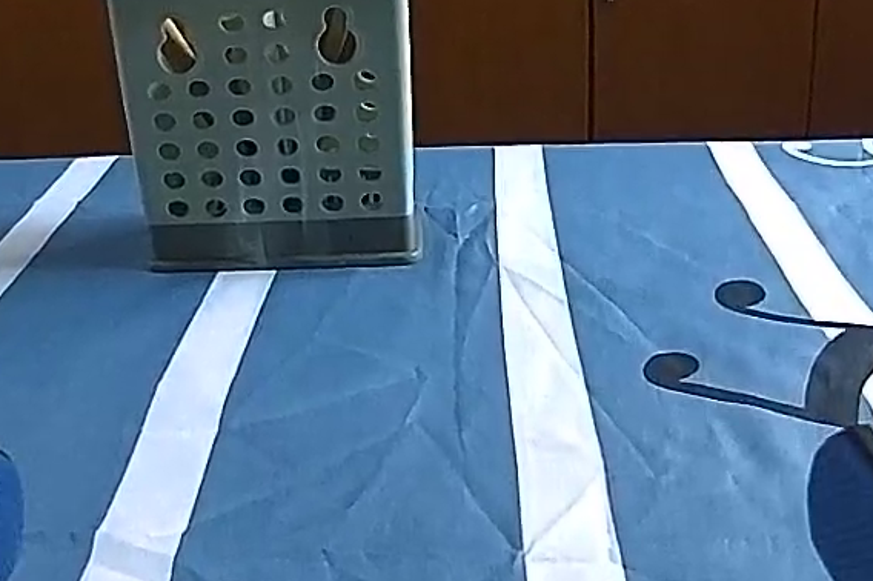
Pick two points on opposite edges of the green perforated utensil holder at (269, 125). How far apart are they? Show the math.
Real span: about 13.1 cm
Edges: (125, 108), (409, 97)
Apparent span = sqrt((409 - 125)^2 + (108 - 97)^2) = 284 px
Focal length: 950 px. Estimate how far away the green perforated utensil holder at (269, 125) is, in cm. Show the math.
Distance = focal length * real span / apparent span = 950 * 13.1 / 284 = 43.8 cm
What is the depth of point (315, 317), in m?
0.409
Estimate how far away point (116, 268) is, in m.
0.457
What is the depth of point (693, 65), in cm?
164.6
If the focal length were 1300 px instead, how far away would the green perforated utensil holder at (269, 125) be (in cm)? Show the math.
Distance = focal length * real span / apparent span = 1300 * 13.1 / 284 = 60.0 cm
